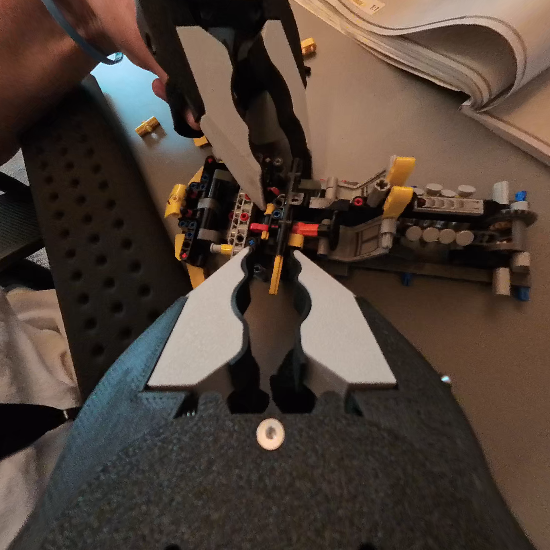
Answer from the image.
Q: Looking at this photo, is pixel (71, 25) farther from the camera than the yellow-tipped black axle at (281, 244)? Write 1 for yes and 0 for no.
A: 1
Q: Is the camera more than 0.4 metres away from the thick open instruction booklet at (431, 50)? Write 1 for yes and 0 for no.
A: 0
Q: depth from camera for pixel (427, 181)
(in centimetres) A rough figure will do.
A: It's about 17 centimetres away.
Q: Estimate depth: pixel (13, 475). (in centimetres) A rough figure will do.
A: Looks like 12 centimetres.
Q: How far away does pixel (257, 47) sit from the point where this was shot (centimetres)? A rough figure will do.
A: The depth is 15 centimetres.
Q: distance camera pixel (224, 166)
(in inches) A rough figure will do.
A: Approximately 7 inches.
